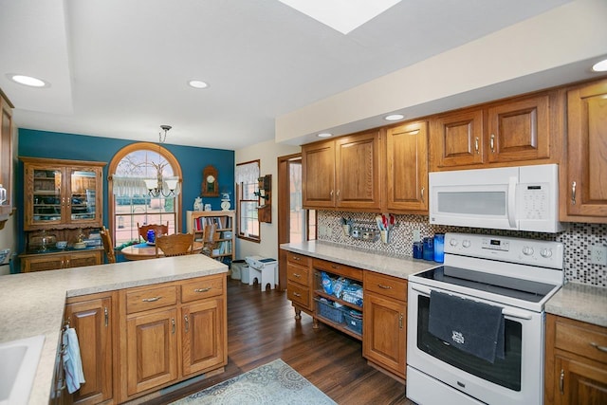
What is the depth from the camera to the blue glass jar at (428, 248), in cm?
264.5
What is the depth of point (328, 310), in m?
3.09
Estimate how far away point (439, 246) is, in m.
2.56
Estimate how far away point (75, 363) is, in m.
1.61
